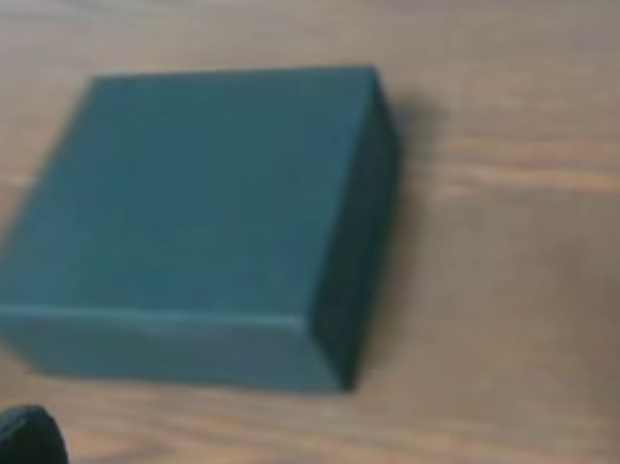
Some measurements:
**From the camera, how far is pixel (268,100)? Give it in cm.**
49 cm

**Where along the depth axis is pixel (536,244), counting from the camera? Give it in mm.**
468 mm

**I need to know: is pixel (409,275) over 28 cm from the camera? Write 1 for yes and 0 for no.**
1

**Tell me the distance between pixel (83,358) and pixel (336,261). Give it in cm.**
17 cm

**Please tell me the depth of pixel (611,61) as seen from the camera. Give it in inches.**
21 in

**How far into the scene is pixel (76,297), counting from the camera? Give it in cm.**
44 cm

